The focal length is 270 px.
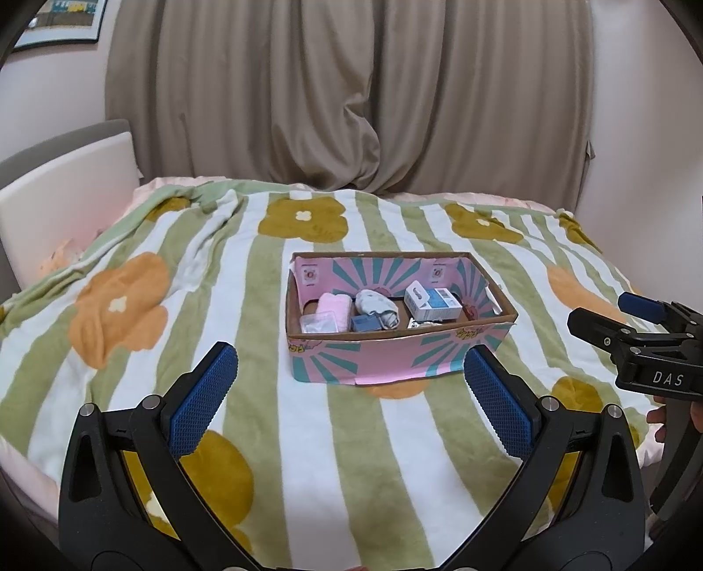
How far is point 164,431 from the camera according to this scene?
0.057 meters

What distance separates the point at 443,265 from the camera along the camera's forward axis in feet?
1.379

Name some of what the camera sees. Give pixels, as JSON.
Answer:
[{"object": "pink cardboard box", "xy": [396, 356]}]

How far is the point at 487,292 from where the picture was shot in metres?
0.360

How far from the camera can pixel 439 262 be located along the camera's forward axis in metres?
0.417
